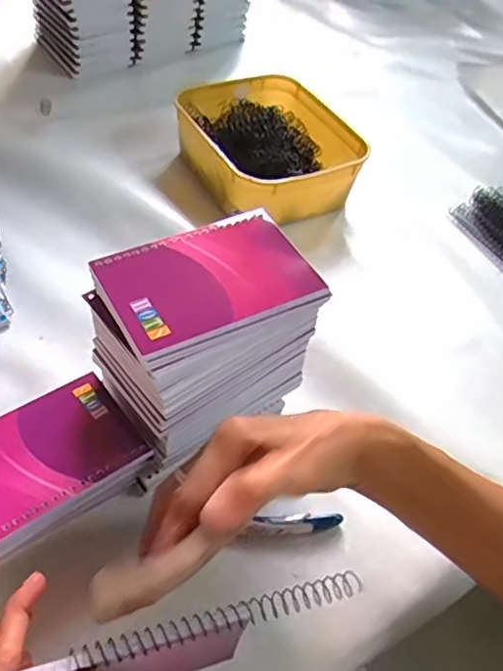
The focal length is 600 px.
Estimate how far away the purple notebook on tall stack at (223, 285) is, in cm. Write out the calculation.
Opposite edges: (113, 313), (299, 252)
Real size ~ 12.3 cm
Size in the image = sqrt((299 - 113)**2 + (313 - 252)**2) = 196 px
Depth = focal length * real size / size in the image = 600 * 12.3 / 196 = 37.7 cm
